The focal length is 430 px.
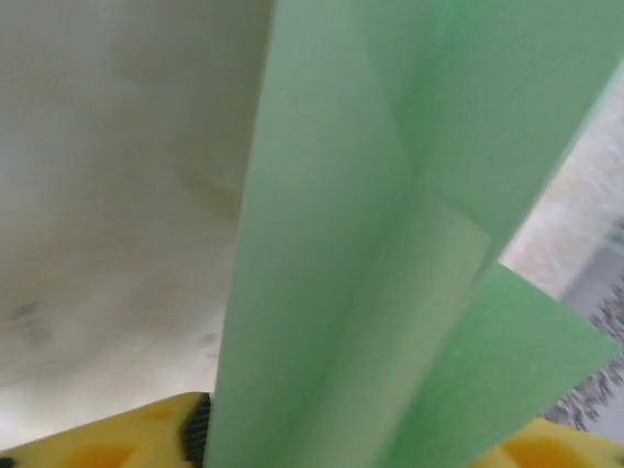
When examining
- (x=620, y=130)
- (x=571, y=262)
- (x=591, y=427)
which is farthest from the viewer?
(x=591, y=427)

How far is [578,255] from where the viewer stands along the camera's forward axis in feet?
1.621

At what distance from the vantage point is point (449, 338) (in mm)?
73

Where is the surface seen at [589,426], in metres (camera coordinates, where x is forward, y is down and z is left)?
(0.520, 0.240, -0.345)

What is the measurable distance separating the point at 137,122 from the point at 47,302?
0.041m

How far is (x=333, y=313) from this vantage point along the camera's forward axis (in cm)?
7.7

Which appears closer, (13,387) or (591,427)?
(13,387)

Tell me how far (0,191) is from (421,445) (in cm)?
8.2

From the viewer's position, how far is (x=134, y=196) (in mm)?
90

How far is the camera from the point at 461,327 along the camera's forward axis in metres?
0.074

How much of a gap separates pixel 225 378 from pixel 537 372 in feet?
0.166

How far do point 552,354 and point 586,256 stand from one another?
56.1 cm

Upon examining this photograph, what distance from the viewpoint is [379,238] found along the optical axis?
81 mm

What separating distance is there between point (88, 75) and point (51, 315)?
0.049 m

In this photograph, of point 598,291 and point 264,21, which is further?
point 598,291

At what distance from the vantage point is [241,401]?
72mm

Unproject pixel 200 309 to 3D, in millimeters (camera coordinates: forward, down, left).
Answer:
(118, 21, 31)

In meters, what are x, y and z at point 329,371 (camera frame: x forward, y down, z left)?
(0.077, 0.025, -0.003)

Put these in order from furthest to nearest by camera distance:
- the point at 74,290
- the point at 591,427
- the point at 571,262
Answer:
the point at 591,427
the point at 571,262
the point at 74,290

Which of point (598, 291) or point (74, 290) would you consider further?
point (598, 291)

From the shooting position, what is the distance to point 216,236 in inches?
4.35

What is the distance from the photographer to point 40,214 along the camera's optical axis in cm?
7.9

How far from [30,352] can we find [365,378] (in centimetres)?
7.1
